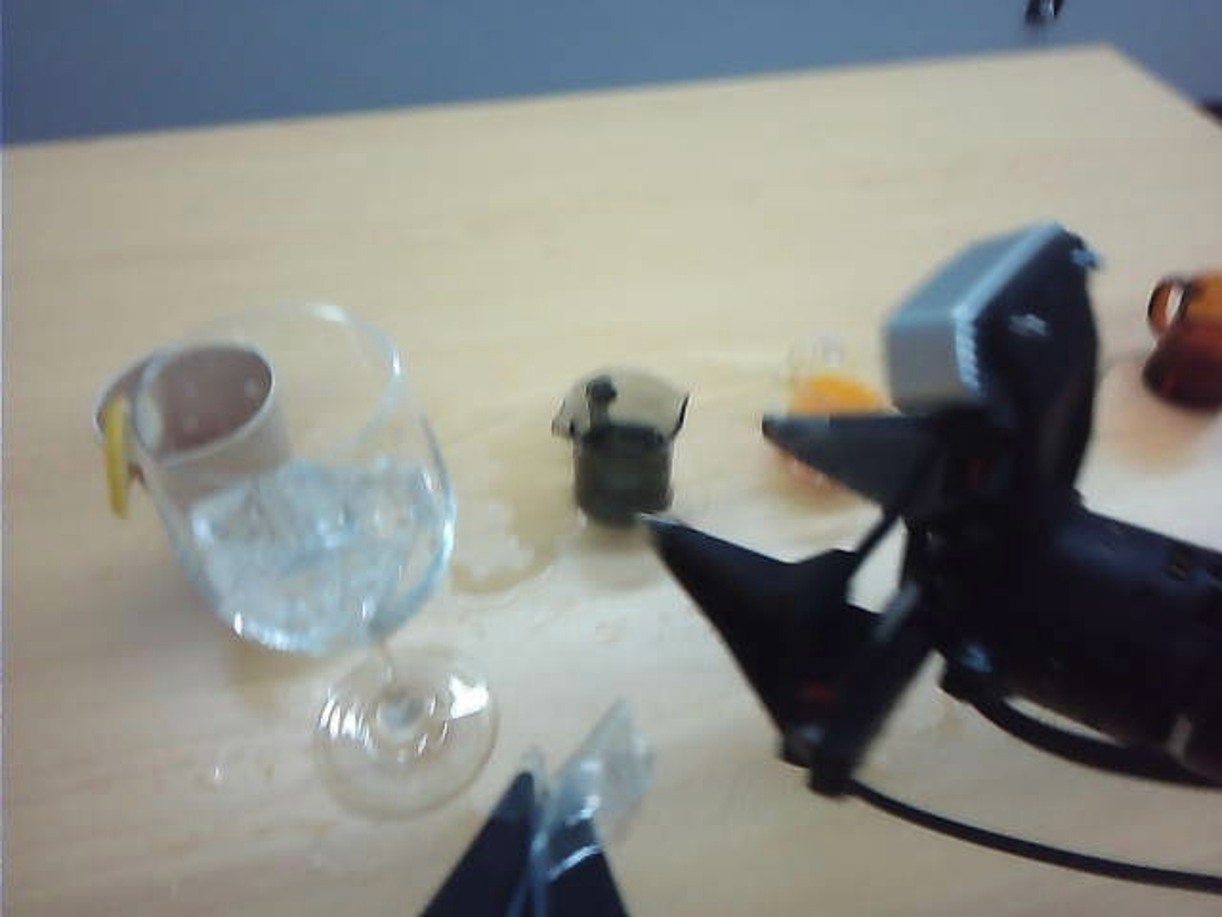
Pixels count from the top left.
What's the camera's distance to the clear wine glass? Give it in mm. around 397 mm
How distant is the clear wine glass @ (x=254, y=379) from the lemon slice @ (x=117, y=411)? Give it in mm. around 74 mm
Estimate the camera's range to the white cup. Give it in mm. around 412 mm
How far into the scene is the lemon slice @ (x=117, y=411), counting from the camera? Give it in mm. around 328 mm
